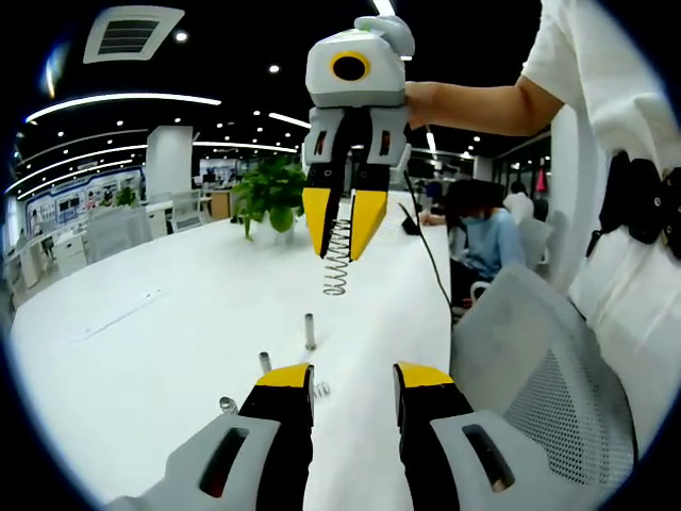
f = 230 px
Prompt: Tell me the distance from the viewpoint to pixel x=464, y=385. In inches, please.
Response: Pixel x=464, y=385 is at a depth of 9.6 inches.

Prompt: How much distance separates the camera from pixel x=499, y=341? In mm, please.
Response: The distance from the camera to pixel x=499, y=341 is 235 millimeters.

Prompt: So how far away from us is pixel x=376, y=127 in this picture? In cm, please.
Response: From where the picture was taken, pixel x=376, y=127 is about 15.3 centimeters away.

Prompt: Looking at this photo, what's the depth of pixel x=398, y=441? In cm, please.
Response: Measured from the camera, pixel x=398, y=441 is 17.3 centimeters away.

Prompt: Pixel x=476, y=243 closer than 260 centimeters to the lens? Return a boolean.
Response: true

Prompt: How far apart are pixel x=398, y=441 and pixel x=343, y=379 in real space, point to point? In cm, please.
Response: A straight line from pixel x=398, y=441 to pixel x=343, y=379 would be 10.9 centimeters long.

